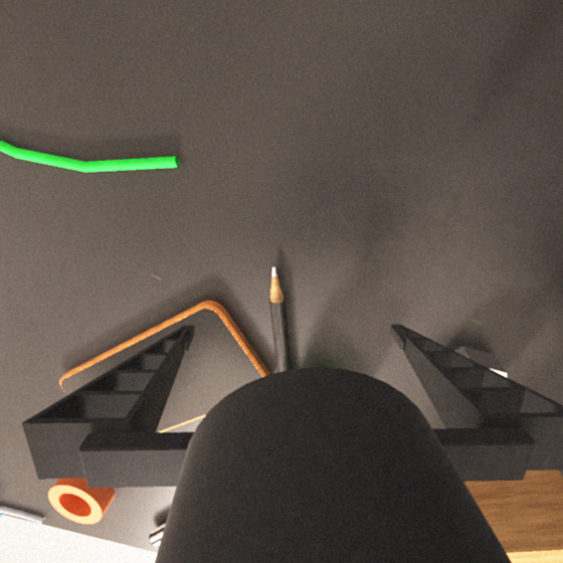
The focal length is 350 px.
(1) In this picture, how far from the camera is pixel x=13, y=346 (centimeters)?
Solution: 27
(2) need distance the phone near x=200, y=369 to the cube near x=525, y=515
In centimeters, please.
Solution: 21
(3) 10cm — is the cube near x=525, y=515 closer than that to the camera?
Solution: No.
(4) whats closer to the camera the pen near x=279, y=326 or pixel x=137, y=489
Solution: pen near x=279, y=326
(5) For this photo, is the phone near x=200, y=369 or pixel x=508, y=197 closer to the camera?
Solution: pixel x=508, y=197
